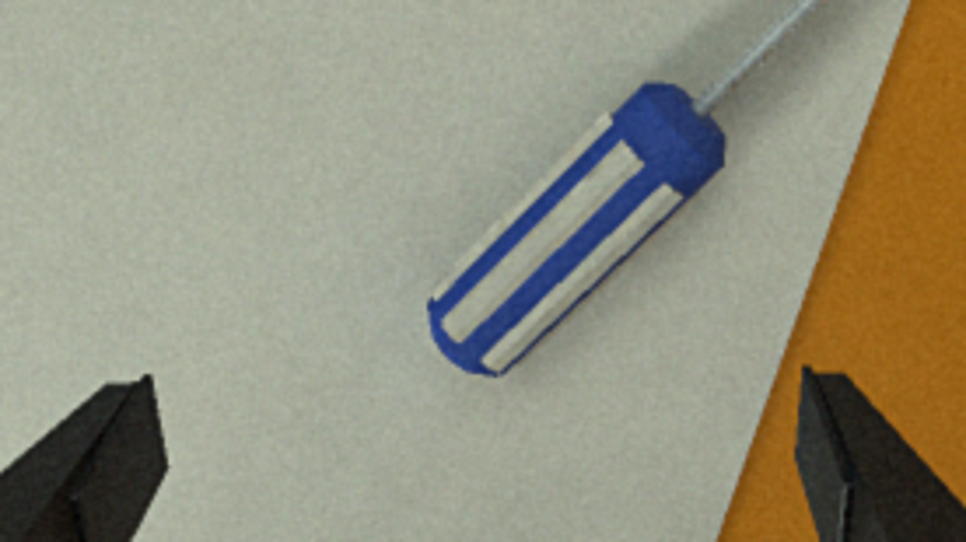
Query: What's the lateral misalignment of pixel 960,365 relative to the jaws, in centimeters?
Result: Right: 8.5 centimeters
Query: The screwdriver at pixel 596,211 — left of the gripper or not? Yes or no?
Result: No
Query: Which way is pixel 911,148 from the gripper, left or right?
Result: Right
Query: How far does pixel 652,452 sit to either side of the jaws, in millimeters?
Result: Right: 26 millimeters
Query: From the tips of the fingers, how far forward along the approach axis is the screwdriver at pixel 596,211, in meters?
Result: 0.055 meters
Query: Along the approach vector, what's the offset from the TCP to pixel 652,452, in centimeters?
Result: 7.7 centimeters
